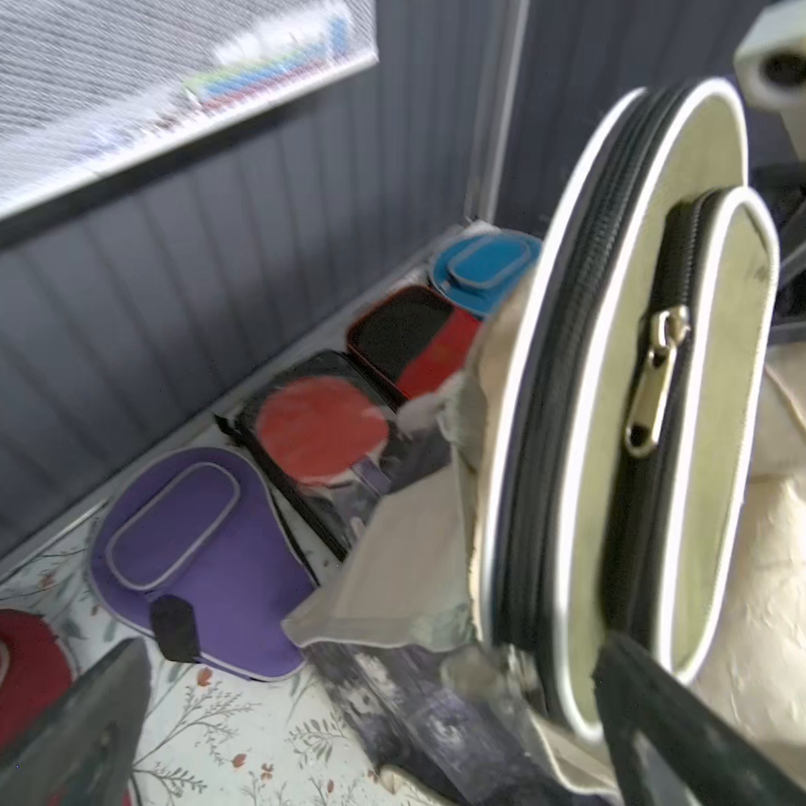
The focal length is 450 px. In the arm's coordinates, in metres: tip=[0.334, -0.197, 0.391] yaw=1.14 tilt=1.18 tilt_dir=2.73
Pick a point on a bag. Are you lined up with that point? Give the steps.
Bag: at (201, 575)
Going straight down, the gripper lands at: (397, 778)
Gap right in the image ≈ -0.198 m
Gap up in the image ≈ 0.159 m
Image right, in the arm's axes = (cos(yaw), sin(yaw)) = (cos(1.14), sin(1.14)) = (0.418, 0.909)
Image up, in the arm's axes = (-sin(yaw), cos(yaw)) = (-0.909, 0.418)
Move = gap right × image right + gap up × image up = -0.198 × (0.418, 0.909) + 0.159 × (-0.909, 0.418) = (-0.227, -0.114) m
Target = tip + move = (0.334, -0.197) + (-0.227, -0.114) = (0.107, -0.311) m
Length of the move = √((-0.227)² + (-0.114)²) = 0.254 m
Lined up (within 0.02 m)? 0.254 ≥ 0.02, so no
